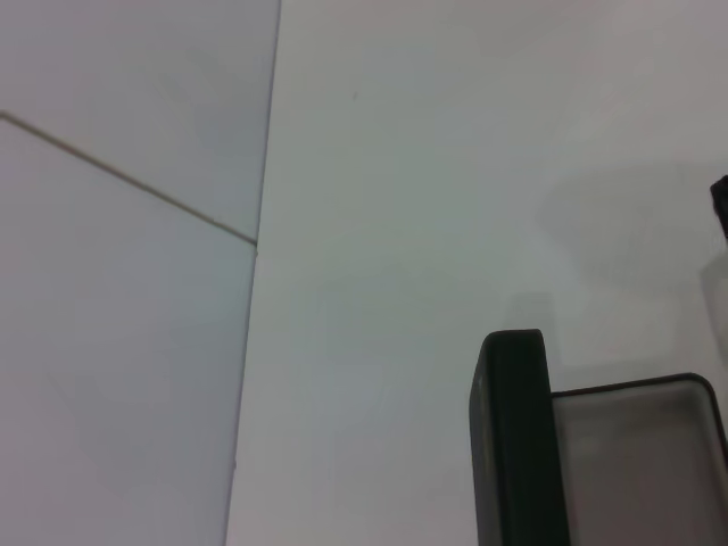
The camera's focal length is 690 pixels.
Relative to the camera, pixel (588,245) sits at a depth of 0.297m.
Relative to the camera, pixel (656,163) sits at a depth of 0.291m.
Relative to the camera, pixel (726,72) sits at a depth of 0.285m.
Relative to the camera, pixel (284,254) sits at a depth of 0.424m.
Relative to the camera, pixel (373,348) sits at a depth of 0.354m.
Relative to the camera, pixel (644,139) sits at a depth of 0.298m.
